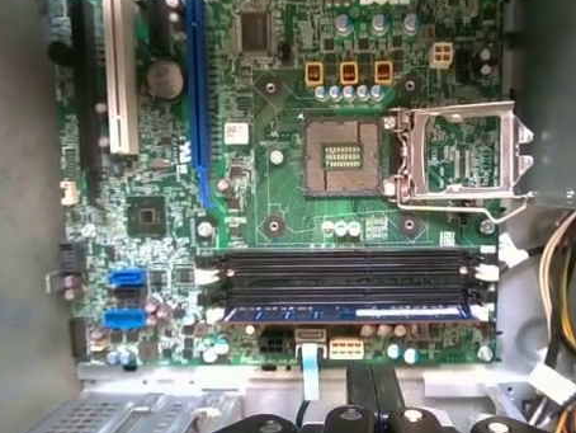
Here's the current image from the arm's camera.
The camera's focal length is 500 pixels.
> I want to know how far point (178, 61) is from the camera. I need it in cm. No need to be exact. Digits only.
28
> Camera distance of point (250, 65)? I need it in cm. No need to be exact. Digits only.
28
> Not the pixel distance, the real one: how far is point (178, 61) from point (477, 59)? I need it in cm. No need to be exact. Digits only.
16
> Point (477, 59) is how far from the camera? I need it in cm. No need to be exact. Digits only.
26
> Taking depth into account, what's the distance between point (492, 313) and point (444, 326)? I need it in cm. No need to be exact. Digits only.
3
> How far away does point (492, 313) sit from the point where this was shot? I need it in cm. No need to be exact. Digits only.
27
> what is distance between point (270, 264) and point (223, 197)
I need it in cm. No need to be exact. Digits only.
5
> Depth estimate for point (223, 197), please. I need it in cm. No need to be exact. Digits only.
29
